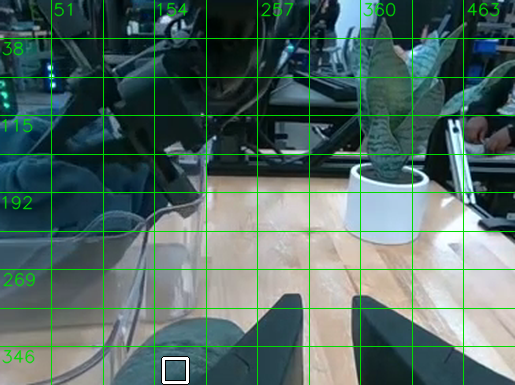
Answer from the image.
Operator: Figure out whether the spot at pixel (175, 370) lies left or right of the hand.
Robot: Left
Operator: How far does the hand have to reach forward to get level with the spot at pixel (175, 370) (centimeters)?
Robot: 4.6 centimeters
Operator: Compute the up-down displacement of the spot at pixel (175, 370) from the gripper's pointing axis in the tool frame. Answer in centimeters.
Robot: Down 5.5 centimeters
